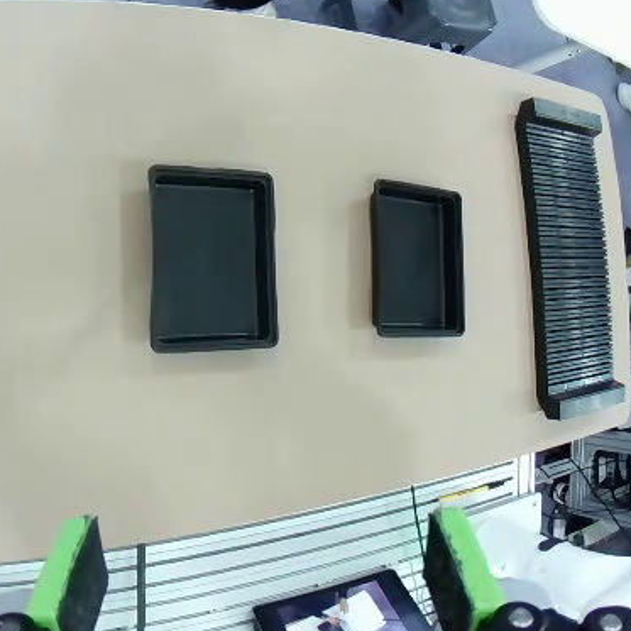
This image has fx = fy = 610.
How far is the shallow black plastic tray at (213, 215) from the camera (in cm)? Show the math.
Physical size ~ 12.9 cm
Edge pixels: (153, 259), (274, 258)
Size in pixels = sqrt((274 - 153)**2 + (259 - 258)**2) = 121 px
Distance from the camera = focal length * physical size / size in pixels = 610 * 12.9 / 121 = 65.0 cm
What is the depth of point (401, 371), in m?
0.757
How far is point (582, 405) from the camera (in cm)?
84.1
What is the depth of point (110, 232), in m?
0.608
